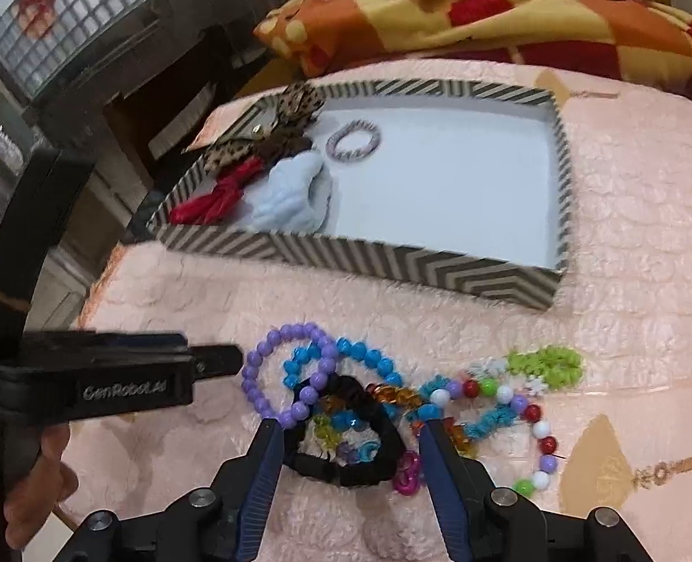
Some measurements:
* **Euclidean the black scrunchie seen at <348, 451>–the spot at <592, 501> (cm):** 12.9
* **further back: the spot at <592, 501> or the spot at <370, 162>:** spot at <370, 162>
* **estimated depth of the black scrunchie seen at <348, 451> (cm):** 16.3
